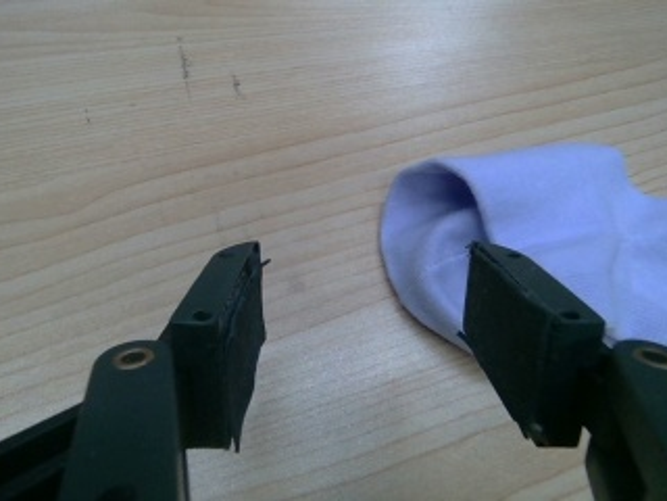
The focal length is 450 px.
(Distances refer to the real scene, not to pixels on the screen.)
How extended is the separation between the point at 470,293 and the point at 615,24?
0.750 ft

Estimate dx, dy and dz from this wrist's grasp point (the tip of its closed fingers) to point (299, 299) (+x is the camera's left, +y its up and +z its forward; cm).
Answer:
(1.8, -0.9, 3.9)

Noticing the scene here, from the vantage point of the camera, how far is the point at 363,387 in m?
0.140

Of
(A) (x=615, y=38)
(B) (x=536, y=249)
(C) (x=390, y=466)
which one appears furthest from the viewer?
(A) (x=615, y=38)

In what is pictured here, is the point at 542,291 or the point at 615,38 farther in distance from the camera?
the point at 615,38

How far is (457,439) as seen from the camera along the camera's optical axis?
0.443 feet

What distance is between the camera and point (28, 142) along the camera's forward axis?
0.176 metres

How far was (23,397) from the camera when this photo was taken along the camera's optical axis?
0.131 meters

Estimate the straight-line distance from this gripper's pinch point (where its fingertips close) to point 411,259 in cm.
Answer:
4.5

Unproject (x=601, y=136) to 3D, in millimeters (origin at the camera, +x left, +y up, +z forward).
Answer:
(-118, 50, 202)

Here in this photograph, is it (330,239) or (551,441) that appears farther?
(330,239)

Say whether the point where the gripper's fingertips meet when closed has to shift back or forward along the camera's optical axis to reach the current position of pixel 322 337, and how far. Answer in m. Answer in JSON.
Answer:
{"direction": "forward", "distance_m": 0.033}

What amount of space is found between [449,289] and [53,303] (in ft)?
0.424

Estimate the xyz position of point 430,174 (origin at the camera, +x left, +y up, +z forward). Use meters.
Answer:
(-0.034, 0.027, 0.161)

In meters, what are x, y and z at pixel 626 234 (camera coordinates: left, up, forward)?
(-0.108, 0.006, 0.170)

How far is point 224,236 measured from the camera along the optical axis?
0.162m

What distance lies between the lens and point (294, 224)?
167mm

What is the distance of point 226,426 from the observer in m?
0.074

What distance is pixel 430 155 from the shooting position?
0.621 feet

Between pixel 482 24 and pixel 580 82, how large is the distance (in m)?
0.058

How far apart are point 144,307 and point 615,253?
0.165 m

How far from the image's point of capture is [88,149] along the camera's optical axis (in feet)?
0.580

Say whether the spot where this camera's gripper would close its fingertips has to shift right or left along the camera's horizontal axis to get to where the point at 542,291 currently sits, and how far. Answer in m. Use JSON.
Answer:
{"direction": "right", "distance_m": 0.030}

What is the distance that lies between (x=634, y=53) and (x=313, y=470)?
0.250 metres

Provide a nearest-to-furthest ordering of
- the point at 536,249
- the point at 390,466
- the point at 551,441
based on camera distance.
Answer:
the point at 551,441
the point at 390,466
the point at 536,249

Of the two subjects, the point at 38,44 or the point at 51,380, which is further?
the point at 38,44
